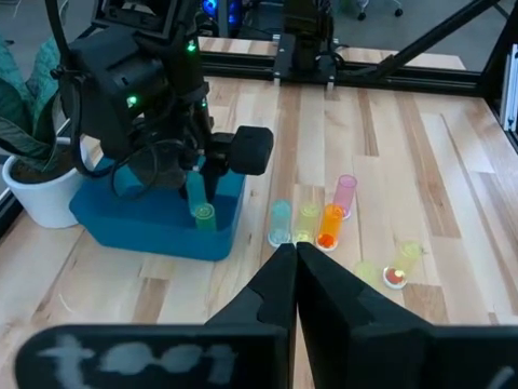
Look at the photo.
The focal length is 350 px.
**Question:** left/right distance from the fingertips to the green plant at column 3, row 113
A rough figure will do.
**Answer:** 11 in to the left

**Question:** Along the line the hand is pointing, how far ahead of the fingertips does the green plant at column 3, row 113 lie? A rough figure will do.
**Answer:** Approximately 10 in

